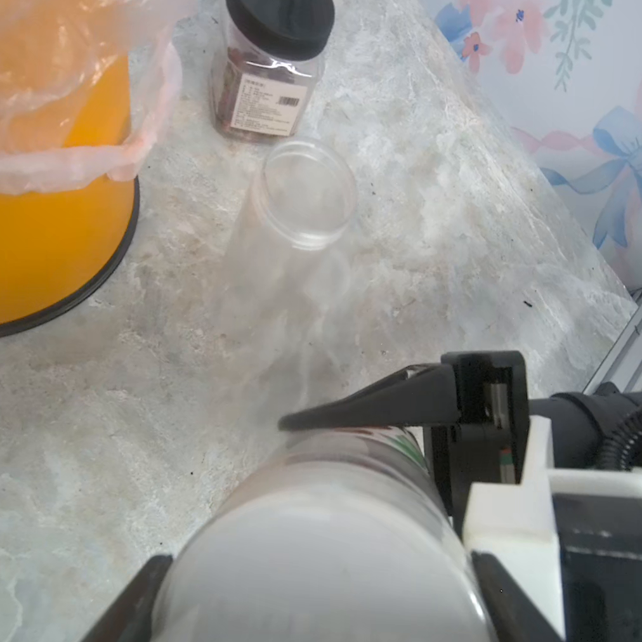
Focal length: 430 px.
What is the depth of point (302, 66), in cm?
34.2
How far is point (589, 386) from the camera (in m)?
0.492
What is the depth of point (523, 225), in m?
0.532
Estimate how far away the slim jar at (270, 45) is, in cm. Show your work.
Physical span: about 7.7 cm
Edges: (224, 37), (321, 54)
Span in the image = sqrt((321 - 224)^2 + (54 - 37)^2) = 98 px
Distance from the camera = focal length * physical span / span in the image = 430 * 7.7 / 98 = 33.8 cm
